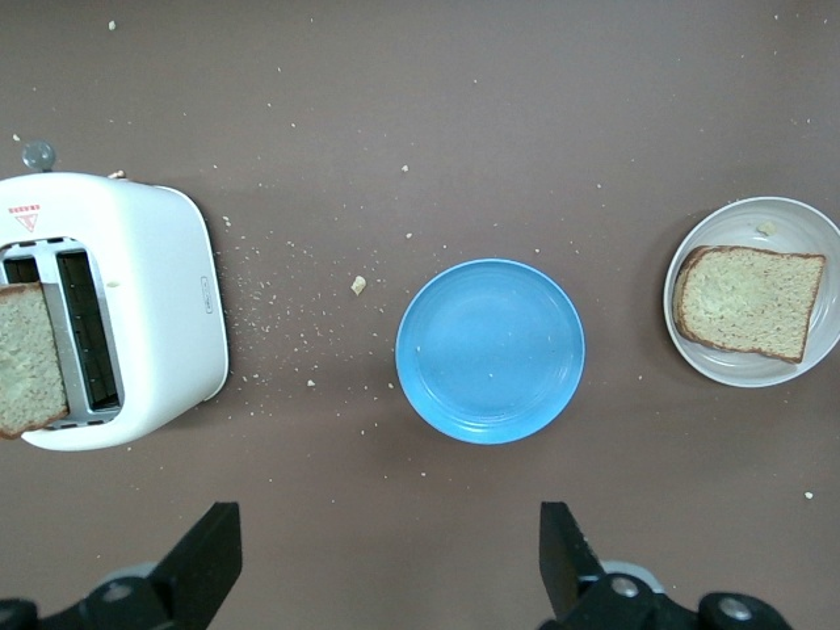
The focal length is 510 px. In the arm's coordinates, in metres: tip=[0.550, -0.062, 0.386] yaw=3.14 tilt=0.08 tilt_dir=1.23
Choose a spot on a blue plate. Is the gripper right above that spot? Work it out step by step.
Blue plate: at (491, 351)
Going straight down, the gripper lands at: (424, 319)
Offset right in the image ~ 0.071 m
Offset up in the image ~ -0.036 m
Image right, in the arm's axes = (cos(yaw), sin(yaw)) = (cos(3.14), sin(3.14)) = (-1.000, 0.002)
Image up, in the arm's axes = (-sin(yaw), cos(yaw)) = (-0.002, -1.000)
Move = offset right * image right + offset up * image up = 0.071 * (-1.000, 0.002) + (-0.036) * (-0.002, -1.000) = (-0.071, 0.036) m
New position = tip + move = (0.550, -0.062) + (-0.071, 0.036) = (0.479, -0.026) m
Length of the move = sqrt((-0.071)**2 + 0.036**2) = 0.080 m
Lined up (within 0.02 m)? 0.080 >= 0.02, so no
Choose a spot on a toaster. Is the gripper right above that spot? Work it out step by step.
Toaster: at (118, 252)
Going straight down, the gripper lands at: (424, 319)
Offset right in the image ~ -0.229 m
Offset up in the image ~ 0.080 m
Image right, in the arm's axes = (cos(yaw), sin(yaw)) = (cos(3.14), sin(3.14)) = (-1.000, 0.002)
Image up, in the arm's axes = (-sin(yaw), cos(yaw)) = (-0.002, -1.000)
Move = offset right * image right + offset up * image up = -0.229 * (-1.000, 0.002) + 0.080 * (-0.002, -1.000) = (0.229, -0.080) m
New position = tip + move = (0.550, -0.062) + (0.229, -0.080) = (0.779, -0.142) m
Length of the move = sqrt(0.229**2 + (-0.080)**2) = 0.243 m
Lined up (within 0.02 m)? 0.243 >= 0.02, so no
